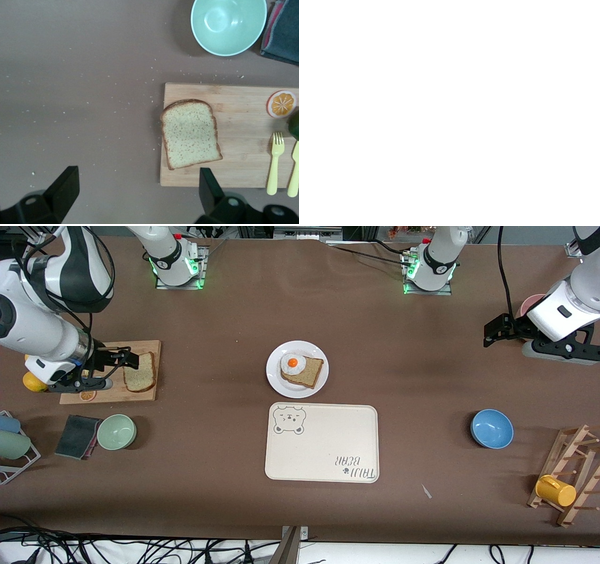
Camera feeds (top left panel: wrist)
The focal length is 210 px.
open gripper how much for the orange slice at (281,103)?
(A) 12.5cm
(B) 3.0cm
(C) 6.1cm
C
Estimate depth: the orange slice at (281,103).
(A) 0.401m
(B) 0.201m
A
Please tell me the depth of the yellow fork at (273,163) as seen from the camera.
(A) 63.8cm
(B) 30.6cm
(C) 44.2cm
C
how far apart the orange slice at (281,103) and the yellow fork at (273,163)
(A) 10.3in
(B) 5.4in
B
